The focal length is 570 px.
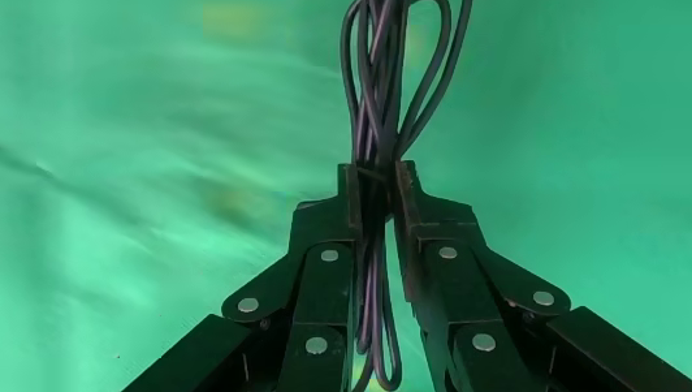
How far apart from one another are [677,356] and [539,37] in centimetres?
17.1

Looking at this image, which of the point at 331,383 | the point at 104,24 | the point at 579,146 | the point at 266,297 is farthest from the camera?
the point at 579,146

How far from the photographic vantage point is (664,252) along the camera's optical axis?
250 mm

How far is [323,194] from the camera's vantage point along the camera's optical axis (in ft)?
0.688

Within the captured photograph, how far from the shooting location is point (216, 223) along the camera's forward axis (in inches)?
8.08

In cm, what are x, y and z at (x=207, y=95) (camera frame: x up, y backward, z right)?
(3.4, -19.1, -4.7)

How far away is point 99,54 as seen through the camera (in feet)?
0.592

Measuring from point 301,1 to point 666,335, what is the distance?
22.2 centimetres

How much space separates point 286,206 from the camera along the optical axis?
20.9 centimetres

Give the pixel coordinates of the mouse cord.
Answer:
(390, 55)

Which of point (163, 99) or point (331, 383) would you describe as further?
point (163, 99)

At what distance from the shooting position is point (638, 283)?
0.826 feet

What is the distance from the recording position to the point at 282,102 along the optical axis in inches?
7.74

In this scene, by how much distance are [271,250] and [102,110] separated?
3.02 inches

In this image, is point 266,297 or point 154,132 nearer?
point 266,297

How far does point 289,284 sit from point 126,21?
0.118 metres

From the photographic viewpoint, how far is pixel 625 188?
23.6cm

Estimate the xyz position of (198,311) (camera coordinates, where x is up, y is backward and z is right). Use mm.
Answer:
(-44, -215, -56)
